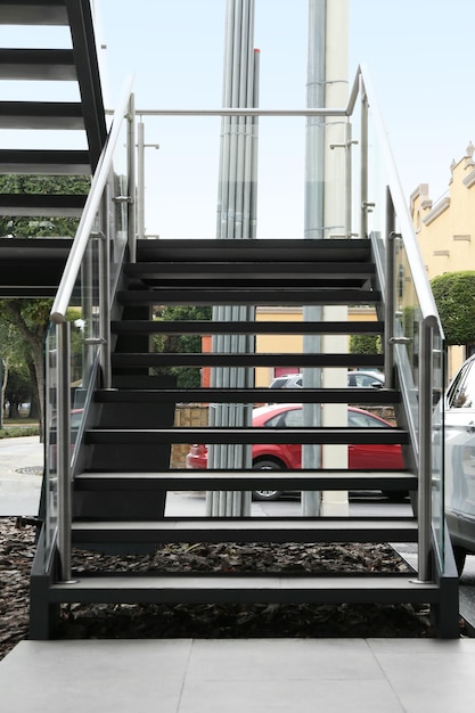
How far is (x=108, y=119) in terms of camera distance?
7992 mm

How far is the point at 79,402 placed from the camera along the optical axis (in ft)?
18.3

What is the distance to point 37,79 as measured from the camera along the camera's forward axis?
23.5ft

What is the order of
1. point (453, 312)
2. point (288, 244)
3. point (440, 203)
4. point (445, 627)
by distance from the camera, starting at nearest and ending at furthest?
point (445, 627) → point (288, 244) → point (453, 312) → point (440, 203)

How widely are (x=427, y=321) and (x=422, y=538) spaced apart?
103 cm

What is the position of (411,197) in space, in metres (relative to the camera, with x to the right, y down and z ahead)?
(7.99, -7.28, 49.53)

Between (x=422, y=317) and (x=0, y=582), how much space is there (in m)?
3.30

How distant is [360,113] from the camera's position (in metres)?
8.40

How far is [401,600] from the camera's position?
4934 millimetres

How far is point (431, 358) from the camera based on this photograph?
205 inches

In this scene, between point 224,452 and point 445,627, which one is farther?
point 224,452

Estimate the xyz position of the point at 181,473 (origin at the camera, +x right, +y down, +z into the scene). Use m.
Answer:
(-0.29, 0.61, 5.67)

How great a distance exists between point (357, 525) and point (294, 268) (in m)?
2.38

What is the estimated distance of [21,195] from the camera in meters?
7.57

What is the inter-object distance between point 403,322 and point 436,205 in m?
36.3

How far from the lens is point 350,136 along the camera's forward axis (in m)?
9.13

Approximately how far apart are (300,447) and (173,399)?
6.31 metres

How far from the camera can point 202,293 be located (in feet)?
22.7

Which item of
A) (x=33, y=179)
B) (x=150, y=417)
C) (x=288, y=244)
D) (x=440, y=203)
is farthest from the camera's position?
(x=440, y=203)

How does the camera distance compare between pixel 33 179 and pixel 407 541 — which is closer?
pixel 407 541

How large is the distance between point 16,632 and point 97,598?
0.67m

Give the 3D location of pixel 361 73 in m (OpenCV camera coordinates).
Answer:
(0.91, -2.07, 7.89)

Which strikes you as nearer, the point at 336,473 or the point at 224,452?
the point at 336,473
